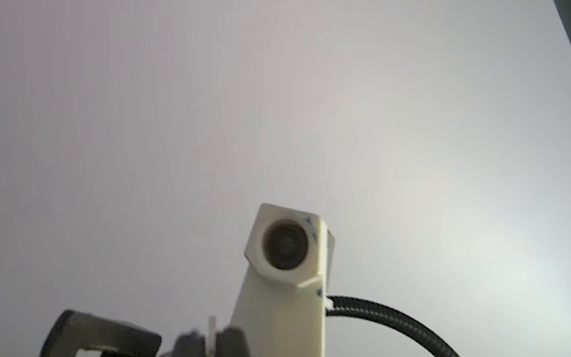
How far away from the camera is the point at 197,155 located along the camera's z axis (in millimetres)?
648

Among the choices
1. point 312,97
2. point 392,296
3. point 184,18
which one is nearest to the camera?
point 184,18

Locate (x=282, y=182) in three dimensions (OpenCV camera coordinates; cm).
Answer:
(-0.8, 0.1, 68.5)

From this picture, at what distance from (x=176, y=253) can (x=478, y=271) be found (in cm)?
42.8

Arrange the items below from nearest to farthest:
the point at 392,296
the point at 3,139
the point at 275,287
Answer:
1. the point at 275,287
2. the point at 3,139
3. the point at 392,296

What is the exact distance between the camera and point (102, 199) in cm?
61.3

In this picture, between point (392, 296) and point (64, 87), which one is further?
point (392, 296)

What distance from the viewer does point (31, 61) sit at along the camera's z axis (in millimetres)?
573

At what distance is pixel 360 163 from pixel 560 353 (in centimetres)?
37.7

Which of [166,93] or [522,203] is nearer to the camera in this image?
[166,93]

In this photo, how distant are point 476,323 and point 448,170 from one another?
199 millimetres

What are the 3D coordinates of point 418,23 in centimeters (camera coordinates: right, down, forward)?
(19.0, -21.7, 72.8)

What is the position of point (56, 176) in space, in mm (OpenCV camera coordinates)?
(-296, -1, 592)

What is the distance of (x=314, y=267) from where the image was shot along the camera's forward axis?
235 mm

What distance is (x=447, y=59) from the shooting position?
29.29 inches

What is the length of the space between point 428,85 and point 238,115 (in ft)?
0.928

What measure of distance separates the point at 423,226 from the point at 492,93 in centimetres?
21.1

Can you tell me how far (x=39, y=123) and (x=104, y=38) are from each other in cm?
13.6

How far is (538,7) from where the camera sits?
78.2cm

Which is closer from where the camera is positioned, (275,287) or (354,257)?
(275,287)

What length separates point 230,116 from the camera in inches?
25.92

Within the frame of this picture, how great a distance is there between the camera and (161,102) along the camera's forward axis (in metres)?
0.629

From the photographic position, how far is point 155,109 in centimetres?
62.7
